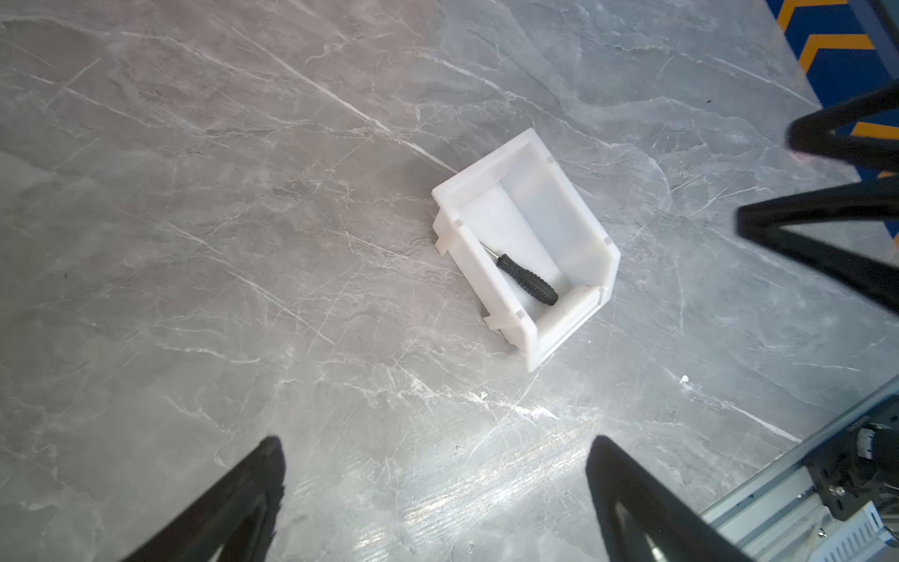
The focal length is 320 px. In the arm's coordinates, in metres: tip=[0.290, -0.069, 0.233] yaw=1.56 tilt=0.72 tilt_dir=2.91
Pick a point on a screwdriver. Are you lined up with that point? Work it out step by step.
Screwdriver: pixel (526, 277)
Going straight down, the gripper lands at: (401, 387)
Gap right in the image ≈ 0.130 m
Gap up in the image ≈ 0.103 m
Image right, in the arm's axes = (cos(yaw), sin(yaw)) = (cos(1.56), sin(1.56)) = (0.011, 1.000)
Image up, in the arm's axes = (-sin(yaw), cos(yaw)) = (-1.000, 0.011)
Move = gap right × image right + gap up × image up = 0.130 × (0.011, 1.000) + 0.103 × (-1.000, 0.011) = (-0.102, 0.131) m
New position = tip + move = (0.290, -0.069) + (-0.102, 0.131) = (0.188, 0.062) m
Length of the move = √((-0.102)² + 0.131²) = 0.166 m
Lined up (within 0.02 m)? 0.166 ≥ 0.02, so no
